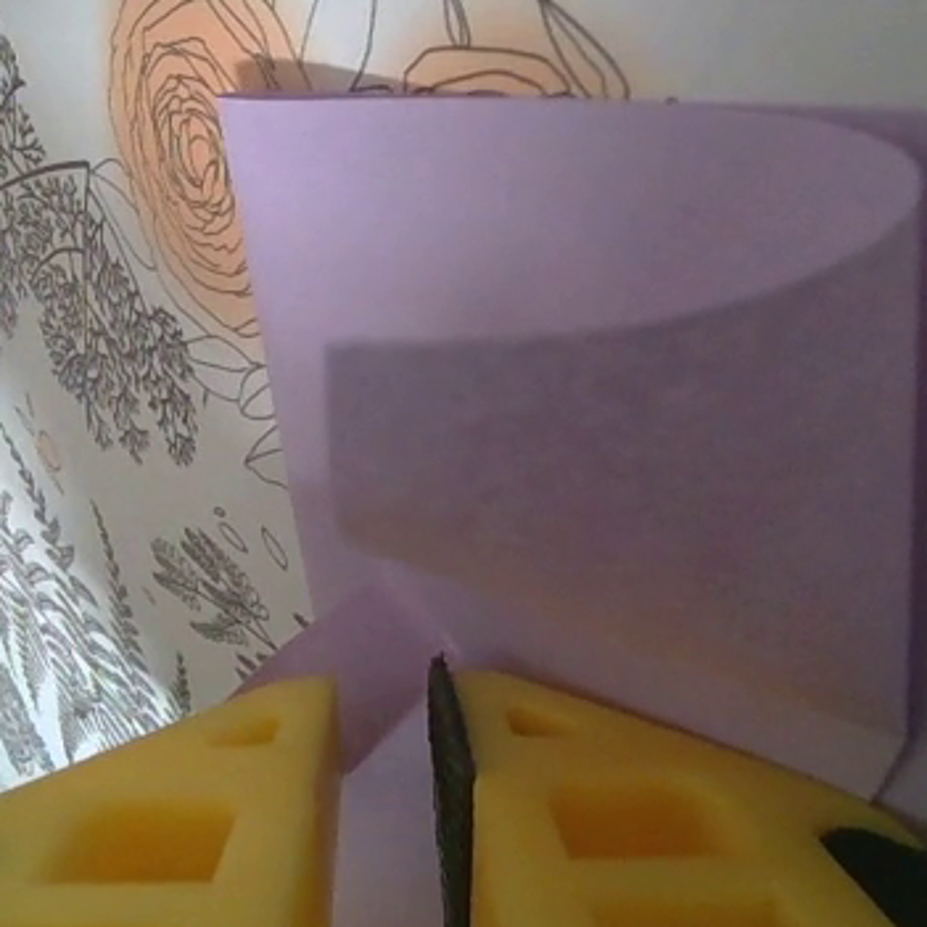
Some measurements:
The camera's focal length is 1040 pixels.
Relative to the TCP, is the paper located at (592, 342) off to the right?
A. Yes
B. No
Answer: A
